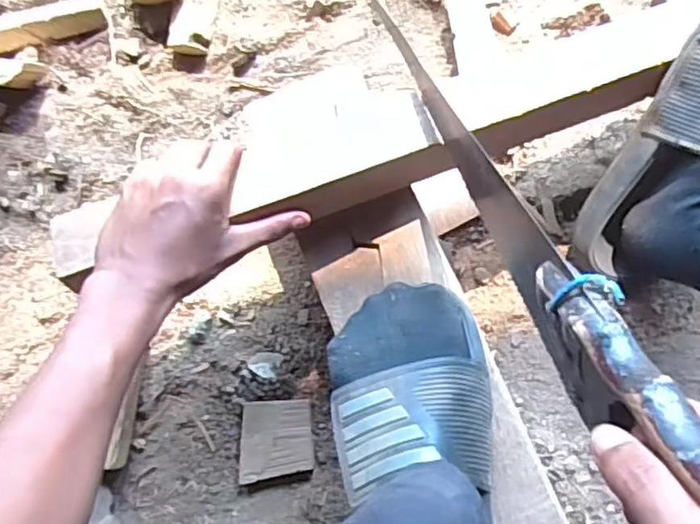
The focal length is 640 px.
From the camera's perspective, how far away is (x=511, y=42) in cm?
56.8

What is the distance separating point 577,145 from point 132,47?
0.428m

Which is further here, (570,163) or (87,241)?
(570,163)

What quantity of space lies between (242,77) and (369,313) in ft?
0.936

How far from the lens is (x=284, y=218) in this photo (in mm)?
452

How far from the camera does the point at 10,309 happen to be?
2.073 feet

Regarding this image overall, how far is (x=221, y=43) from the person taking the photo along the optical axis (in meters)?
0.603

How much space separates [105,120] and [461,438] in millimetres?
449

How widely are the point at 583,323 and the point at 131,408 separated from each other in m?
0.445

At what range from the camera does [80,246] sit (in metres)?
0.446

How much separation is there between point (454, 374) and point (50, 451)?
23.7cm

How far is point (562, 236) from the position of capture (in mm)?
553

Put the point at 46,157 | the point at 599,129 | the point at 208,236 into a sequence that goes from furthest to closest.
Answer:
1. the point at 46,157
2. the point at 599,129
3. the point at 208,236

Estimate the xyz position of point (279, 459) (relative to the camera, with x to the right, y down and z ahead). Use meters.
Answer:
(-0.061, 0.172, 0.567)

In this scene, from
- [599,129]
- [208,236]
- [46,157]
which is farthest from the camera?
[46,157]

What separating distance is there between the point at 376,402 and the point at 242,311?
0.210 meters

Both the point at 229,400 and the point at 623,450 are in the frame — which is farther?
the point at 229,400

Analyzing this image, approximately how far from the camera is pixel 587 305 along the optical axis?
0.908ft

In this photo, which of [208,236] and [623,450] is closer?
[623,450]

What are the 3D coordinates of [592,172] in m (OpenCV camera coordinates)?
(0.213, -0.079, 0.550)

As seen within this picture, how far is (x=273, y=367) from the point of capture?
0.578 m

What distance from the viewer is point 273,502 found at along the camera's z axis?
0.589 m

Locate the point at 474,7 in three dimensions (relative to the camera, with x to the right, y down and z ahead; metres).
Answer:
(0.112, -0.230, 0.564)
